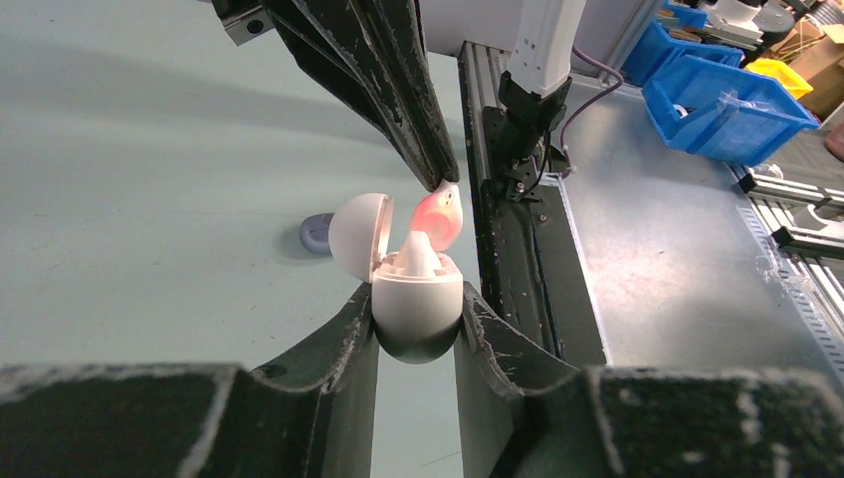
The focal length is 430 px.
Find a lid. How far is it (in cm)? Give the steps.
Position in the image: (358, 229)
Endpoints: (328, 230), (387, 240)
Span in the image = √((387 - 328)² + (240 - 230)²) = 60 px
Actual span ≈ 1.8 cm
Depth = focal length · actual span / span in the image = 430 · 1.8 / 60 = 12.9 cm
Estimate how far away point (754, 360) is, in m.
0.537
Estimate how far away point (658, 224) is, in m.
0.652
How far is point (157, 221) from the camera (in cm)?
45.2
